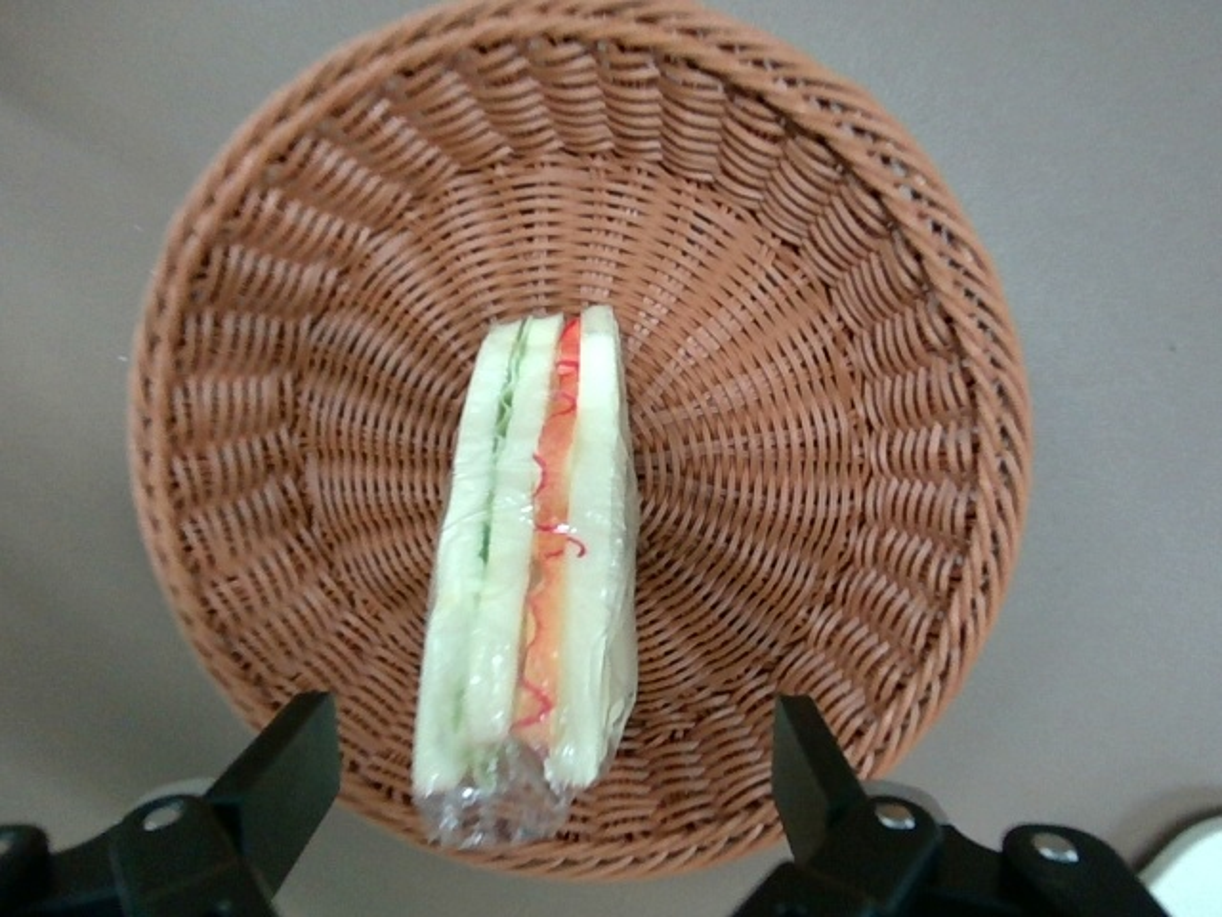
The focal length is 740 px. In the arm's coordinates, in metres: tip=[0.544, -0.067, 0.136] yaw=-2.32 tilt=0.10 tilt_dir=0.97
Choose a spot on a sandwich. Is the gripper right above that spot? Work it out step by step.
Sandwich: pixel (537, 575)
Going straight down, the gripper lands at: (579, 649)
Error right in the image ≈ -0.013 m
Error up in the image ≈ 0.017 m
Image right, in the arm's axes = (cos(yaw), sin(yaw)) = (cos(-2.32), sin(-2.32)) = (-0.681, -0.732)
Image up, in the arm's axes = (-sin(yaw), cos(yaw)) = (0.732, -0.681)
Move = error right × image right + error up × image up = -0.013 × (-0.681, -0.732) + 0.017 × (0.732, -0.681) = (0.021, -0.002) m
Goal = tip + move = (0.544, -0.067) + (0.021, -0.002) = (0.565, -0.069) m
Length of the move = √(0.021² + (-0.002)²) = 0.021 m
Lined up (within 0.02 m)? 0.021 ≥ 0.02, so no
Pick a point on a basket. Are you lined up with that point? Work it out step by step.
Basket: pixel (821, 383)
Going straight down, the gripper lands at: (579, 649)
Error right in the image ≈ 0.077 m
Error up in the image ≈ 0.062 m
Image right, in the arm's axes = (cos(yaw), sin(yaw)) = (cos(-2.32), sin(-2.32)) = (-0.681, -0.732)
Image up, in the arm's axes = (-sin(yaw), cos(yaw)) = (0.732, -0.681)
Move = error right × image right + error up × image up = 0.077 × (-0.681, -0.732) + 0.062 × (0.732, -0.681) = (-0.007, -0.099) m
Goal = tip + move = (0.544, -0.067) + (-0.007, -0.099) = (0.537, -0.166) m
Length of the move = √((-0.007)² + (-0.099)²) = 0.099 m
Lined up (within 0.02 m)? 0.099 ≥ 0.02, so no
